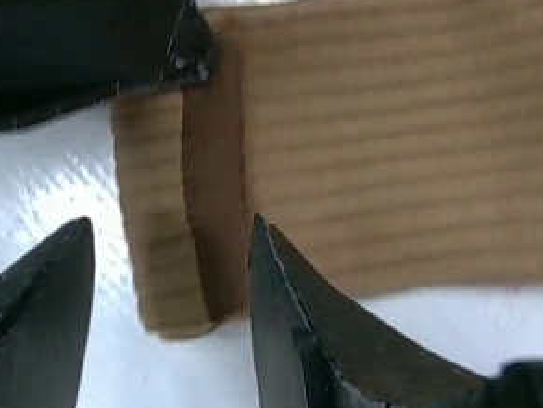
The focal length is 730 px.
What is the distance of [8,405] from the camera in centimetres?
8.6

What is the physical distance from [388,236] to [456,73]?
4.4cm

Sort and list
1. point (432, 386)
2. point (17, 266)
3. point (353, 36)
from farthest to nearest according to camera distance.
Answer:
point (353, 36)
point (17, 266)
point (432, 386)

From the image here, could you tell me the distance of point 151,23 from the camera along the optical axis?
158 mm

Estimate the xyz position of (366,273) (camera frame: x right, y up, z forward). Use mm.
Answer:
(23, -17, 189)

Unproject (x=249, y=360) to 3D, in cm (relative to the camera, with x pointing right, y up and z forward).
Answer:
(-0.6, -4.0, 19.3)

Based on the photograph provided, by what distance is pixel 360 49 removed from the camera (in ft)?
0.609

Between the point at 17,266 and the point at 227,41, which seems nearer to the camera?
the point at 17,266

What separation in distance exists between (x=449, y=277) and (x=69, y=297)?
0.102 m

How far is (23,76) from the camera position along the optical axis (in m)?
0.135

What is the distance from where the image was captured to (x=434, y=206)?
187mm

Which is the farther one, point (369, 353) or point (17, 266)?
point (17, 266)

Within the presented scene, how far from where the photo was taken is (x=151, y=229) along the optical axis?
0.192 m

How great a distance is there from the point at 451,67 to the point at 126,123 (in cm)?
8.3

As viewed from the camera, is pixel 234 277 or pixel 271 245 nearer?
pixel 271 245

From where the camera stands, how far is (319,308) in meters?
0.099

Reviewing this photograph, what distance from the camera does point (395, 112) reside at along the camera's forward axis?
7.32 inches

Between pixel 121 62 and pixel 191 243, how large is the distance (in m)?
0.055

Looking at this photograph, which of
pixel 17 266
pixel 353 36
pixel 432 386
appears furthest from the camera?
pixel 353 36

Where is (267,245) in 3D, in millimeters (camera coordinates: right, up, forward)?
(-1, -7, 128)

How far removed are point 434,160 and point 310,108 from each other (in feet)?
0.109

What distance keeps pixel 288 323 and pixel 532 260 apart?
11.0cm

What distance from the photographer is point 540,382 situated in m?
0.036
